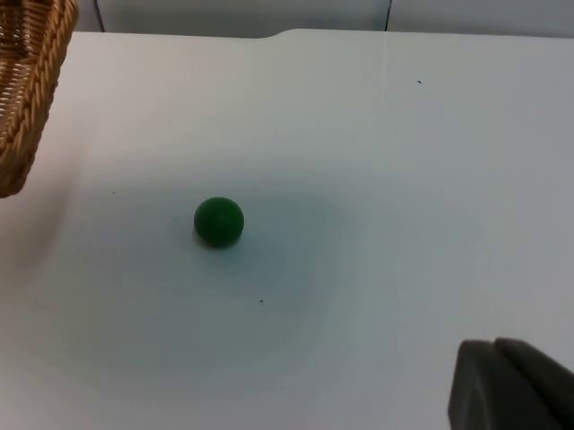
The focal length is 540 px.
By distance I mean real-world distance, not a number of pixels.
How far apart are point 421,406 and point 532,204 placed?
0.25 metres

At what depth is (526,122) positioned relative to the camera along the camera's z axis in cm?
61.8

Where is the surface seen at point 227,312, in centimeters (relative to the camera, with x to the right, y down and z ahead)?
(-4.7, 6.6, 44.0)

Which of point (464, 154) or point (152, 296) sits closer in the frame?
point (152, 296)

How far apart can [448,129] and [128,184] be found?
34.8 cm

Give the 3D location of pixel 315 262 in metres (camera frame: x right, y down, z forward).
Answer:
(0.025, 0.028, 0.476)

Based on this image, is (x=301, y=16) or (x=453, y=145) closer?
(x=453, y=145)

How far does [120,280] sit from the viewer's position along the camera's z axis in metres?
0.46

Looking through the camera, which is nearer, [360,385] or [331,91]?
[360,385]

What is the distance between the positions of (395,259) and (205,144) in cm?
24.1

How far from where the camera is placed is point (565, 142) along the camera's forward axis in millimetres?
594

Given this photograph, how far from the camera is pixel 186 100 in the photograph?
2.096 ft

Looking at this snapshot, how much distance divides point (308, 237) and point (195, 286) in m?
0.11

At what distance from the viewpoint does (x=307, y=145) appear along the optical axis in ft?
1.92

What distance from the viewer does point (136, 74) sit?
0.67 m

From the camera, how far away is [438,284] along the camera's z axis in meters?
0.46

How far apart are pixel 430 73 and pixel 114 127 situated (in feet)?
1.26

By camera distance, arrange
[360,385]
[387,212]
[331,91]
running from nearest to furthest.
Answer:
[360,385] → [387,212] → [331,91]

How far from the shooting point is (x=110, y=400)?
390 millimetres

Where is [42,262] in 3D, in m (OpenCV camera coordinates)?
(-0.209, 0.027, 0.474)

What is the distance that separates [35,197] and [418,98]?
1.413 ft

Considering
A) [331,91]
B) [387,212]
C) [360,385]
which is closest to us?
[360,385]

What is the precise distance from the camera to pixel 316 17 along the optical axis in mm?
751
